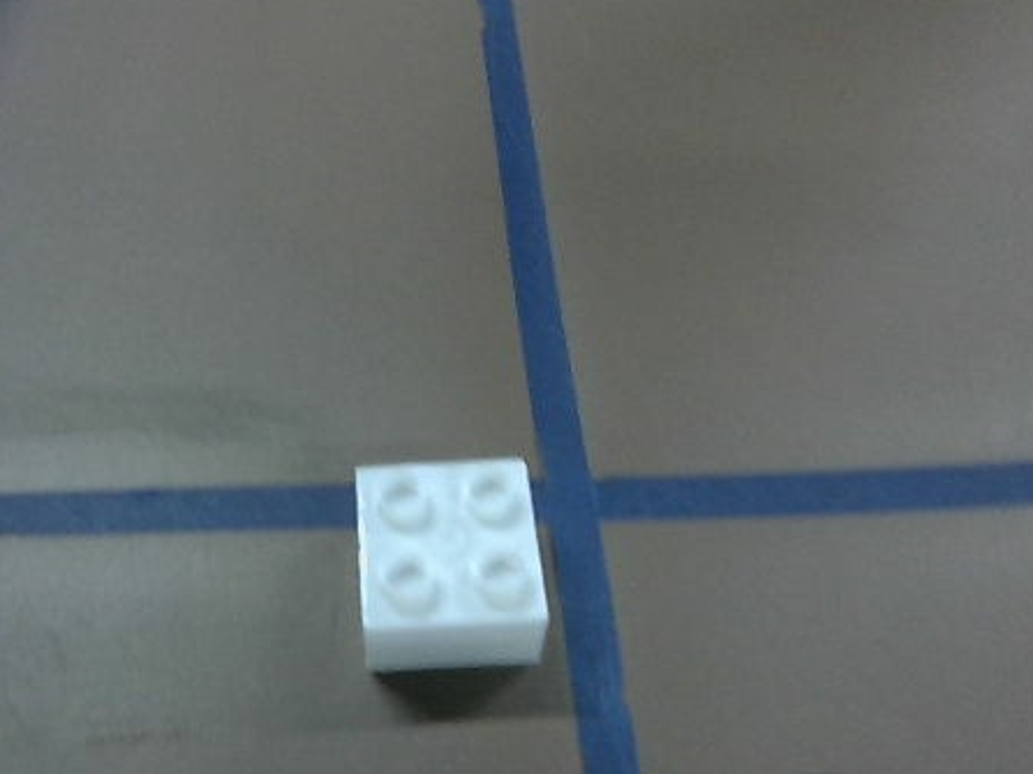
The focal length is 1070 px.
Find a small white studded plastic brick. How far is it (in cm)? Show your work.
Pixel: (451, 553)
Edge pixels: (446, 464), (457, 667)
Size in pixels = sqrt((457 - 446)^2 + (667 - 464)^2) = 203 px
Actual size: about 3.6 cm
Depth = focal length * actual size / size in pixels = 1070 * 3.6 / 203 = 19.0 cm
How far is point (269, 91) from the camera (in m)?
0.289
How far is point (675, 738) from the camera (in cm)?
19.0
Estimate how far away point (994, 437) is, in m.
0.224
